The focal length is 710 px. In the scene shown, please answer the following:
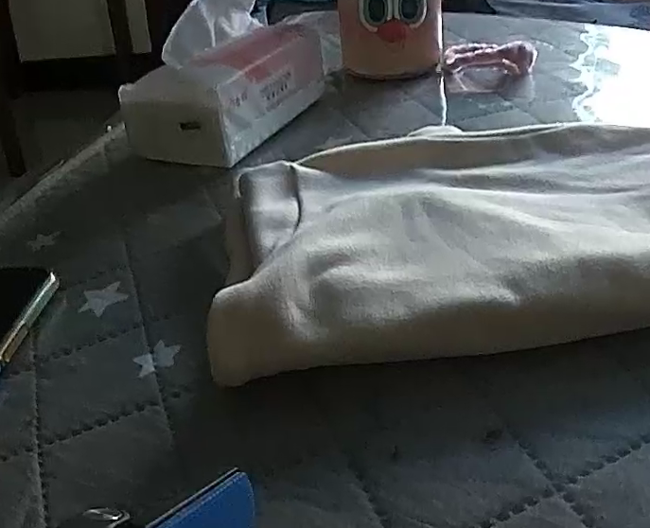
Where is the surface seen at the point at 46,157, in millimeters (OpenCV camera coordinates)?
(-1010, -381, 2370)

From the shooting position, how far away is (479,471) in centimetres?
21.9

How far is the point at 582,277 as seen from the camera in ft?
0.84

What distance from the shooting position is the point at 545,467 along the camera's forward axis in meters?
0.22

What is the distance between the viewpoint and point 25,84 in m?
3.06

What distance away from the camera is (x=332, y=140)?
0.45 meters

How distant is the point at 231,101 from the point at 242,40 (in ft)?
0.21

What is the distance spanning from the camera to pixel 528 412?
0.780 feet

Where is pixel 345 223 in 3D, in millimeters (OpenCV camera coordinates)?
(8, -17, 295)

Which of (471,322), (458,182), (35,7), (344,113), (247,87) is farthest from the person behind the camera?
(35,7)

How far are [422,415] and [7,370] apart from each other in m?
0.19

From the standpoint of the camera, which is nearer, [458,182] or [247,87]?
[458,182]

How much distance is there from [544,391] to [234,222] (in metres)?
0.17

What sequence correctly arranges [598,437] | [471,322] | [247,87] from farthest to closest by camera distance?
[247,87] > [471,322] > [598,437]

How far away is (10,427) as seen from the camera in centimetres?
26.6

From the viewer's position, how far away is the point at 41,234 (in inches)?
15.64

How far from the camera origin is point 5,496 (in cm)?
23.5

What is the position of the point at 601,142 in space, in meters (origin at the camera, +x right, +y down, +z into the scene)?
(0.148, -0.068, 0.359)

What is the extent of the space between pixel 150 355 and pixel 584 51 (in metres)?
0.46

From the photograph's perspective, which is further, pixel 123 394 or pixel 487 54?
pixel 487 54

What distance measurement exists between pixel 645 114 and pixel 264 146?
0.26m

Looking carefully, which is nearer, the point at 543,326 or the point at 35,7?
the point at 543,326

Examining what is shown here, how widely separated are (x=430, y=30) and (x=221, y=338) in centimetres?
35.7
